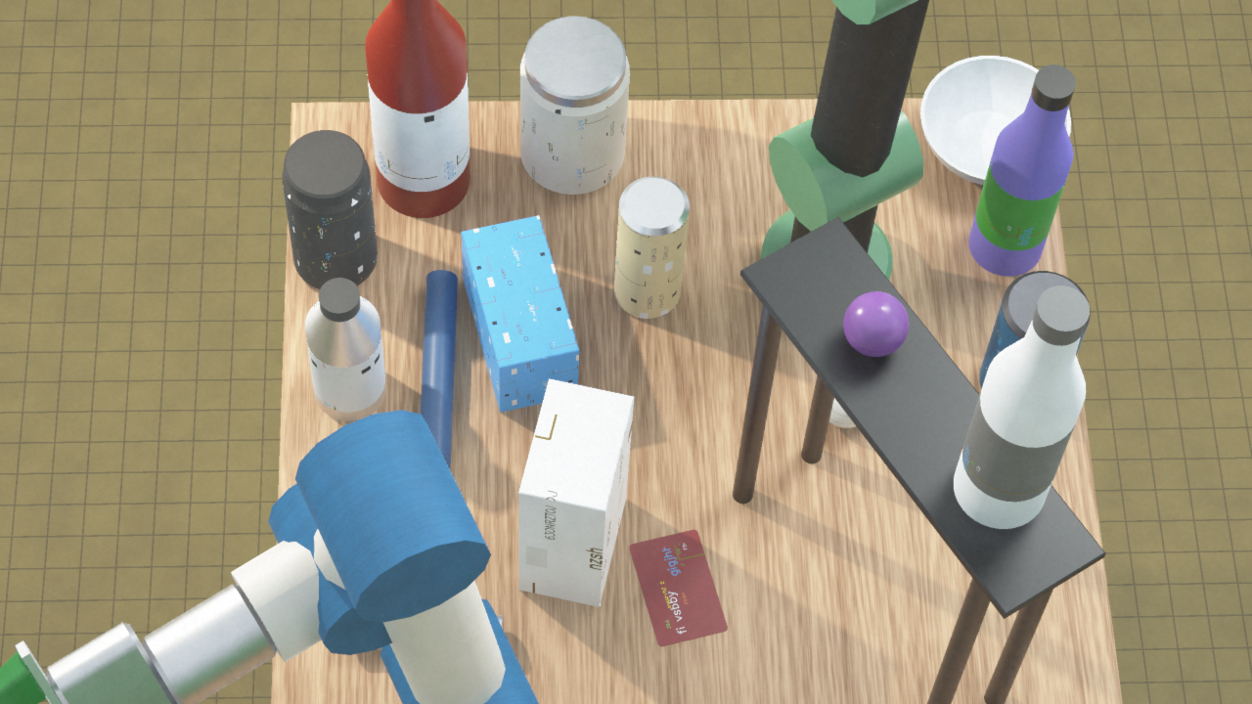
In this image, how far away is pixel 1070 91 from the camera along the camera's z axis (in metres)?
1.966

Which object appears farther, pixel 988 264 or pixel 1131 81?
pixel 1131 81

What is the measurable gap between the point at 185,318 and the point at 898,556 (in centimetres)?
120.9

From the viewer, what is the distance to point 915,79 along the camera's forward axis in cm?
319.4

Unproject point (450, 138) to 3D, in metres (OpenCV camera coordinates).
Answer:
(-0.136, -0.165, 2.080)

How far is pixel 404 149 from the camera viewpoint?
2079mm

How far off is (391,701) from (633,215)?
0.402m

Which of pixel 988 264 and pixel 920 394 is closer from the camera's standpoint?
pixel 920 394

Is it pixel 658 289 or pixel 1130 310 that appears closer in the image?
pixel 658 289

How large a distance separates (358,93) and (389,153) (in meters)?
1.081

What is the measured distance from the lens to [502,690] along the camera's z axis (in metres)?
1.733

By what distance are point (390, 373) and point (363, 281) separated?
0.083m

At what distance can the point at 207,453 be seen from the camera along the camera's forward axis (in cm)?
292.3

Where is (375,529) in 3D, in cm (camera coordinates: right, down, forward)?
(-13.6, 9.6, 146.0)

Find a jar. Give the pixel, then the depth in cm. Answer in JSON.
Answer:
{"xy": [573, 105], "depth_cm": 206.7}

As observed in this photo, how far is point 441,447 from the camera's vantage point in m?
2.039

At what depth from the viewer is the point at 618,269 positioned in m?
2.087

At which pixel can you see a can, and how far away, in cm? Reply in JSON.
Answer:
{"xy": [650, 246], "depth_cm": 202.6}

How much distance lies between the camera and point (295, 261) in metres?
2.116
